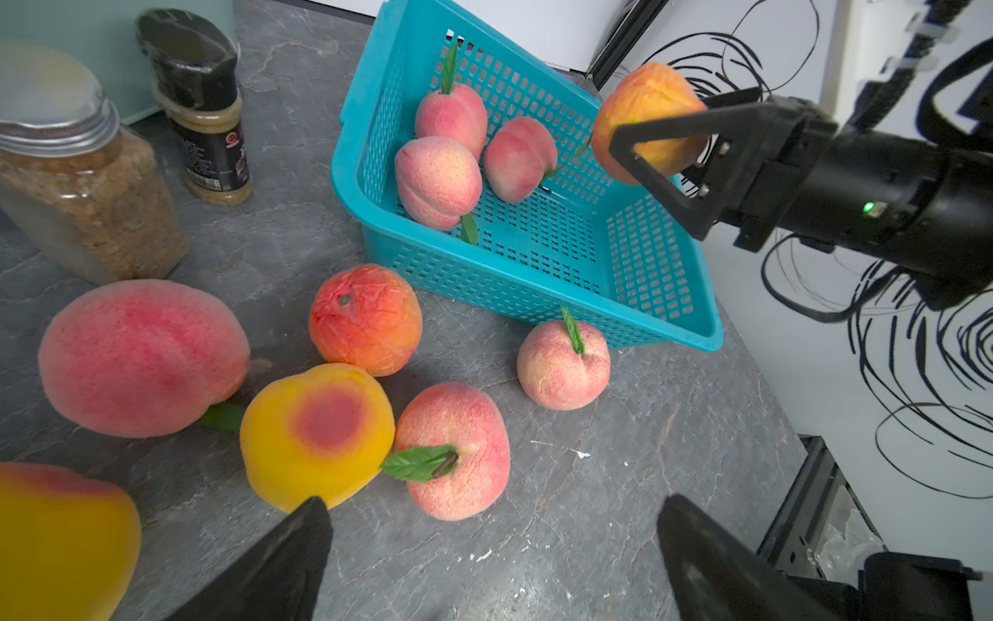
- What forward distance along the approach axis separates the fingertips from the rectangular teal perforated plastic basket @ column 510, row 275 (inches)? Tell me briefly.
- Still 5.9 in.
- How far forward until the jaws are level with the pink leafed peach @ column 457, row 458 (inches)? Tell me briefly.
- 3.4 in ahead.
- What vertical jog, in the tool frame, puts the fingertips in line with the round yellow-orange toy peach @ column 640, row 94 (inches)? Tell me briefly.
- Shift 4.1 in up.
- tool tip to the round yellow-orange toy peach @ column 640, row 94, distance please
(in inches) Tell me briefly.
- Looks like 9.0 in.
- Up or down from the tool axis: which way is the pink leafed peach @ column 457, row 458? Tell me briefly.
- Move the gripper down.
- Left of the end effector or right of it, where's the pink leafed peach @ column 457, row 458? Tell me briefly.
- The answer is left.
